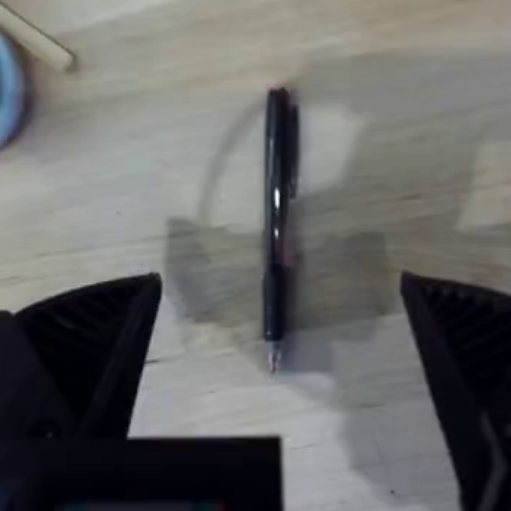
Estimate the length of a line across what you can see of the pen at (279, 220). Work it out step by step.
Real size ≈ 14.4 cm
Edge pixels: (277, 370), (282, 89)
Size in the image = √((282 - 277)² + (370 - 89)²) = 281 px
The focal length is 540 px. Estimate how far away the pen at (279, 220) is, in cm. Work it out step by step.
Distance = focal length × real size / size in the image = 540 × 14.4 / 281 = 27.7 cm
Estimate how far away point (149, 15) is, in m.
0.280
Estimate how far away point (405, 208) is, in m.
0.270
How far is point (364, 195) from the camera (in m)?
0.272
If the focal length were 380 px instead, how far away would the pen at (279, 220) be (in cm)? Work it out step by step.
Distance = focal length × real size / size in the image = 380 × 14.4 / 281 = 19.5 cm
